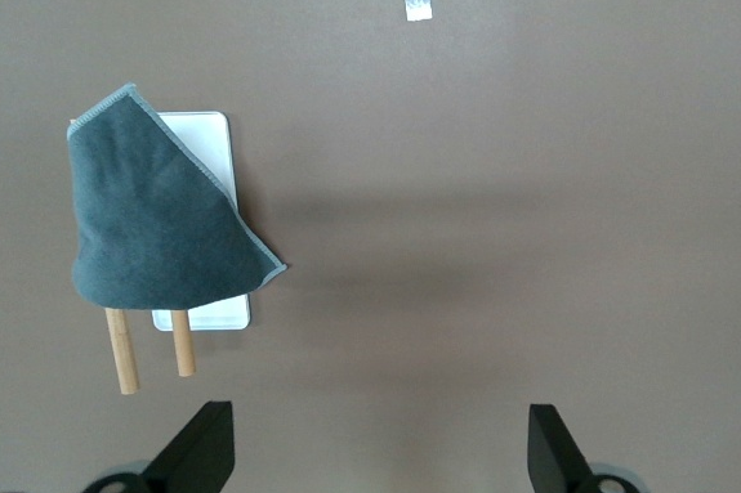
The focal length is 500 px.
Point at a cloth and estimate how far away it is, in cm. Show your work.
Pixel: (166, 241)
Edge pixels: (67, 134), (202, 304)
Apparent size = √((202 − 67)² + (304 − 134)²) = 217 px
Actual size ≈ 17.9 cm
Distance = focal length × actual size / apparent size = 500 × 17.9 / 217 = 41.2 cm
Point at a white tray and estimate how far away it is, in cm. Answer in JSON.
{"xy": [202, 131], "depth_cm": 51.5}
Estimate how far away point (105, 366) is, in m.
0.59
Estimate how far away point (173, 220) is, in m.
0.43
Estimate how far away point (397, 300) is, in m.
0.57
